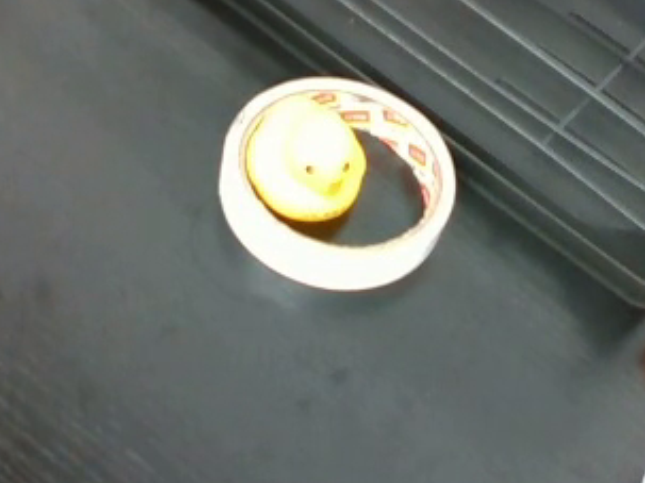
Q1. Roughly how far is the spot at column 307, row 37 from the spot at column 228, row 284 in the actual scene?
A1. About 0.126 m

Q2. camera to the spot at column 228, row 284 distance pls
A2. About 0.489 m

Q3. Estimate depth: the spot at column 307, row 37.
A3. About 0.555 m

Q4. What depth does the camera see the spot at column 390, row 441 at?
A4. About 0.465 m

Q5. How far from the camera would you say the spot at column 497, row 103 is?
A5. About 0.544 m

Q6. From the camera, how far is the spot at column 69, row 109?
A6. About 0.520 m

Q7. How far off is the spot at column 639, row 375 from whoever took this picture?
A7. About 0.503 m

